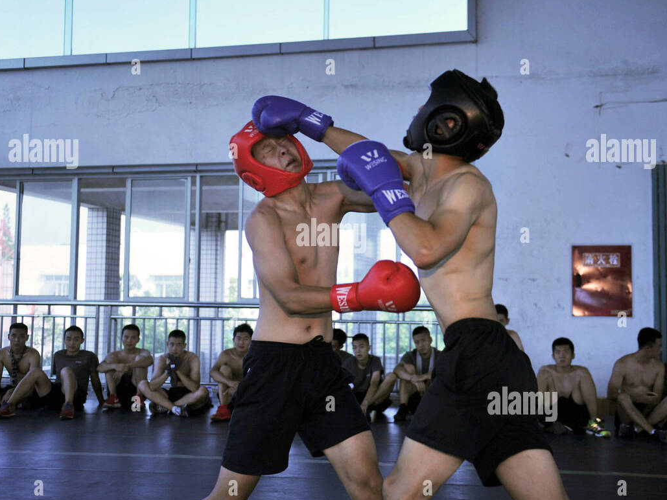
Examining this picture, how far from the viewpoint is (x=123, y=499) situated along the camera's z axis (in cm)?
350

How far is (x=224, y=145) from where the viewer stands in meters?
8.32

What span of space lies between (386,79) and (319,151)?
3.65ft

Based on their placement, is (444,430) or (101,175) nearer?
(444,430)

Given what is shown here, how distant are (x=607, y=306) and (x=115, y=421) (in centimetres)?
506

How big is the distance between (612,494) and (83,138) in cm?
721

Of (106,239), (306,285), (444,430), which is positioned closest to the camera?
(444,430)

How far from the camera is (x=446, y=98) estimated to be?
2.06 m

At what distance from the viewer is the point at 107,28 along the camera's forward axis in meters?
8.72

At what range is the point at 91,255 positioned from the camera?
930 cm

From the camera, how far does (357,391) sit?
22.5 feet

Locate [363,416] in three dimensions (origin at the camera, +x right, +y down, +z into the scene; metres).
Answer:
(0.11, 0.58, 2.41)

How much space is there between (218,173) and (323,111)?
150cm

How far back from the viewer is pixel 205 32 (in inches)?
334

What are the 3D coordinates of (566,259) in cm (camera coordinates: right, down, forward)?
(248, 10, 745)

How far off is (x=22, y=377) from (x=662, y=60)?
24.5 ft

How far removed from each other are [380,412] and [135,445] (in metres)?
2.63

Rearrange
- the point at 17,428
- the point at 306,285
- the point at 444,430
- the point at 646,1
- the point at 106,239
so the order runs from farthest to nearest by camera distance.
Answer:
1. the point at 106,239
2. the point at 646,1
3. the point at 17,428
4. the point at 306,285
5. the point at 444,430

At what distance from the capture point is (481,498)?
12.0 feet

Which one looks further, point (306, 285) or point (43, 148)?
point (43, 148)

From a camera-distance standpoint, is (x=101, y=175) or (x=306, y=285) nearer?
(x=306, y=285)

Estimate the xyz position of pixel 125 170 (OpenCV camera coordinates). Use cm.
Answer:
(-257, -98, 866)

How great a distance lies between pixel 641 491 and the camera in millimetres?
3817
